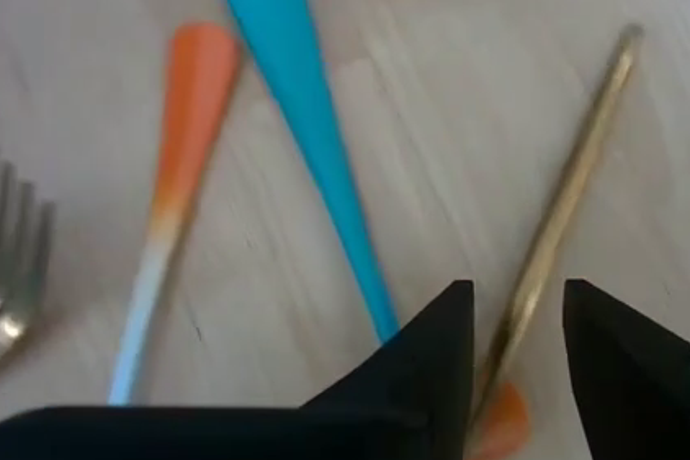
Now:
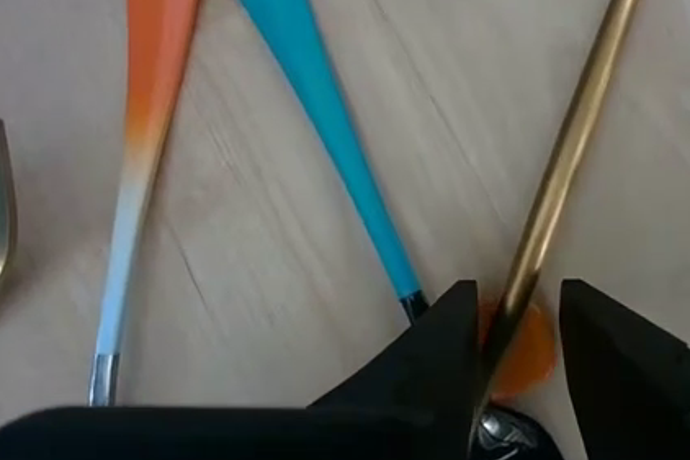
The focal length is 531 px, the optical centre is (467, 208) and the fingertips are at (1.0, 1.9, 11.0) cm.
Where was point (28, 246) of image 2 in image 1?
[47, 308]
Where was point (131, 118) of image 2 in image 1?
[160, 189]
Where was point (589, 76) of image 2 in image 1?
[572, 167]
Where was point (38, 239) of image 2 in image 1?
[54, 300]
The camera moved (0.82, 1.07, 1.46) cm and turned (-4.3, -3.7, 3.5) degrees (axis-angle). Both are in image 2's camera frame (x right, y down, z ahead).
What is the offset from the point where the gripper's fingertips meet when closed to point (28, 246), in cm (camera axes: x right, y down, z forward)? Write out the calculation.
In image 1: (47, 308)
Lens distortion: small
With the camera's turn undone = (47, 308) rotated by (4.3, 3.7, -3.5) degrees = (110, 286)
Parallax in x = 110 - 28 = 82 px
Pixels from centre = 110 - 467 = -357 px
Depth = (focal length * move right - pixels from centre * move ahead) / parallax = (531 * 0.82 - (-357) * 1.46) / 82 = (435.42 - (-521.22)) / 82 = 956.64 / 82 = 11.7 cm
Right of the camera = (x - centre x) * depth / focal length = (28 - 467) * 11.7 / 531 = -9.7 cm
Down from the camera = (y - centre y) * depth / focal length = (246 - 208) * 11.7 / 531 = 0.8 cm
Offset = (right, down, depth) - fingertips = (-9.7, 0.8, 11.7) - (1.0, 1.9, 11.0) = (-10.7, -1.1, 0.7) cm
Would the fingertips close on that exact spot? no
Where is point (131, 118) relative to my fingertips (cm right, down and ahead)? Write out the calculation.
In image 1: (160, 189)
Lens distortion: small
With the camera's turn undone = (160, 189) rotated by (4.3, 3.7, -3.5) degrees = (201, 168)
Parallax in x = 201 - 131 = 70 px
Pixels from centre = 201 - 467 = -266 px
Depth = (focal length * move right - pixels from centre * move ahead) / parallax = (531 * 0.82 - (-266) * 1.46) / 70 = (435.42 - (-388.36)) / 70 = 823.78 / 70 = 11.8 cm
Right of the camera = (x - centre x) * depth / focal length = (131 - 467) * 11.8 / 531 = -7.5 cm
Down from the camera = (y - centre y) * depth / focal length = (118 - 208) * 11.8 / 531 = -2.0 cm
Offset = (right, down, depth) - fingertips = (-7.5, -2.0, 11.8) - (1.0, 1.9, 11.0) = (-8.5, -3.9, 0.8) cm
Would the fingertips close on that exact spot? no
